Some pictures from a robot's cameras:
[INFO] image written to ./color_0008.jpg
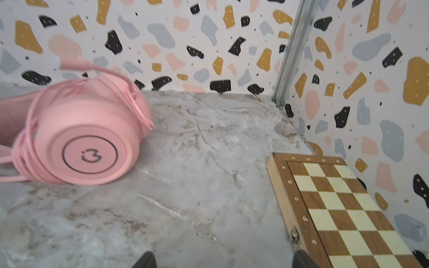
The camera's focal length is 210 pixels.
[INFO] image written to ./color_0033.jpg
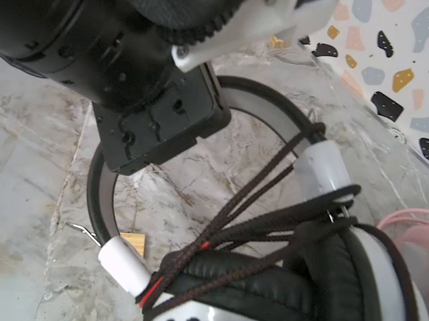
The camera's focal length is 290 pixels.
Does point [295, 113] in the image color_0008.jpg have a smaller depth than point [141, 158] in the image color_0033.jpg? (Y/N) N
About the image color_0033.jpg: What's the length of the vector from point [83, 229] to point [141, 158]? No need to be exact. 24 cm
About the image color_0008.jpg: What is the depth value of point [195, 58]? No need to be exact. 50 cm
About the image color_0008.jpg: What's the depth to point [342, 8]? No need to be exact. 40 cm
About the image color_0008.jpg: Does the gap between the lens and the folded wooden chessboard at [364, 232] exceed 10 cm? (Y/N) Y
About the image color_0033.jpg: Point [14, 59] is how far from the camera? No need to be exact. 10 cm
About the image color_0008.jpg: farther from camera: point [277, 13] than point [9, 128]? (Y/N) Y
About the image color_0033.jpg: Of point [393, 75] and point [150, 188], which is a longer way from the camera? point [393, 75]
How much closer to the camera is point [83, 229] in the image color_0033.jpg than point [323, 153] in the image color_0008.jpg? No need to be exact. 10 cm
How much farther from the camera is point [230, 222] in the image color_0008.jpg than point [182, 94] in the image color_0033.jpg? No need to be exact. 10 cm
